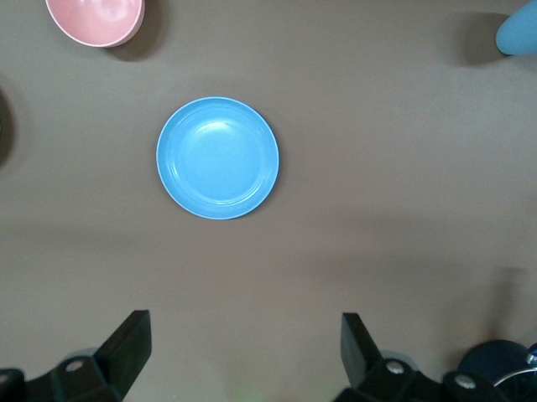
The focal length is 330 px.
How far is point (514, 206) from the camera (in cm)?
55.9
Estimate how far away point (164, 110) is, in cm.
53.2
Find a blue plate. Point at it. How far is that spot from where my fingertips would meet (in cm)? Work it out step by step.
Where the fingertips would meet: at (249, 320), depth ≈ 16.4 cm
Blue plate: at (216, 148), depth ≈ 54.0 cm
Forward = object depth − fingertip depth = 54.0 − 16.4 = 37.6 cm
Right of the fingertips ≈ -7.8 cm
Down from the fingertips ≈ -14.9 cm
Straight-line distance = √(forward² + right² + down²) = √(37.6² + (-7.8)² + (-14.9)²) = 41.2 cm
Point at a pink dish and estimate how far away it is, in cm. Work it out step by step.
Position in the image: (94, 23)
Edge pixels: (56, 23), (141, 23)
Size in the image = 141 − 56 = 85 px
Physical size ≈ 12.0 cm
Depth = focal length × physical size / size in the image = 330 × 12.0 / 85 = 46.6 cm
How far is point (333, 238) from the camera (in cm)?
57.5
